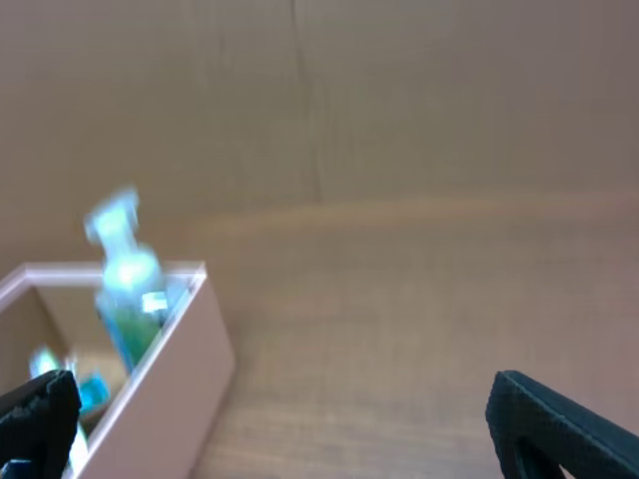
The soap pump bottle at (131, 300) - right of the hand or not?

No

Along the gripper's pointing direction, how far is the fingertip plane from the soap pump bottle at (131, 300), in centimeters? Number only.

19.3

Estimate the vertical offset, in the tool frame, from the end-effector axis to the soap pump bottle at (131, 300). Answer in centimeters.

down: 10.0

